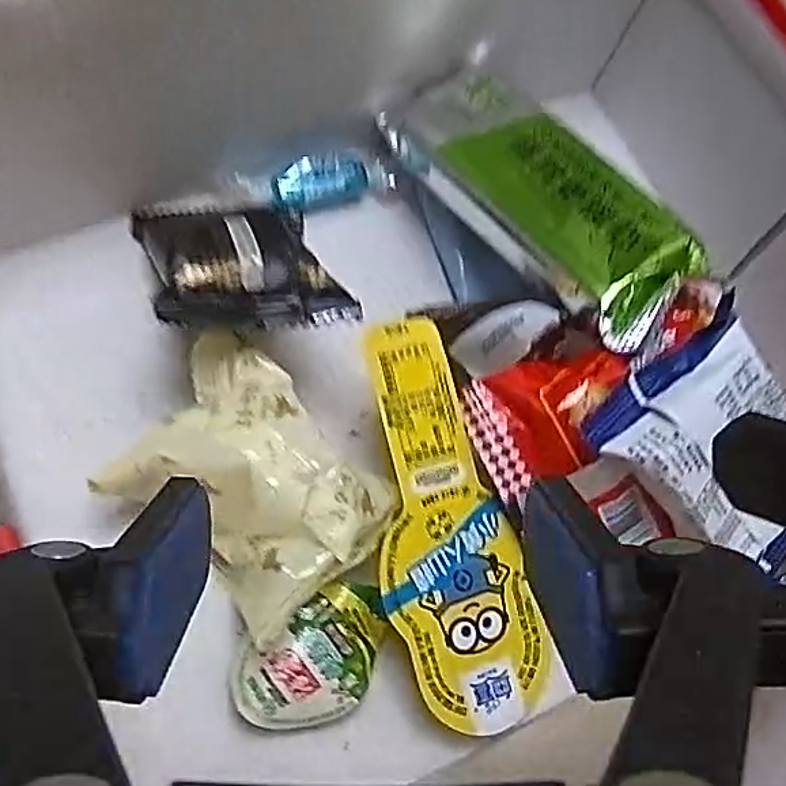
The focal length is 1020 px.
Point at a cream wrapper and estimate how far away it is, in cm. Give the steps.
Location: (265, 488)
Opposite edges: (174, 414), (327, 585)
Size in pixels = sqrt((327 - 174)^2 + (585 - 414)^2) = 229 px
Physical size: about 6.0 cm
Distance = focal length * physical size / size in pixels = 1020 * 6.0 / 229 = 26.7 cm
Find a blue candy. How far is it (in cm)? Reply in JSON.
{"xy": [320, 178], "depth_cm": 34.5}
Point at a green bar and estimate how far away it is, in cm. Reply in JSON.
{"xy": [551, 196], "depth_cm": 31.4}
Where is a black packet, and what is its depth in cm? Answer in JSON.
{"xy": [238, 271], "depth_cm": 27.9}
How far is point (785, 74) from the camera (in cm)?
31.6
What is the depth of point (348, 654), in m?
0.262
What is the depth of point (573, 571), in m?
0.117
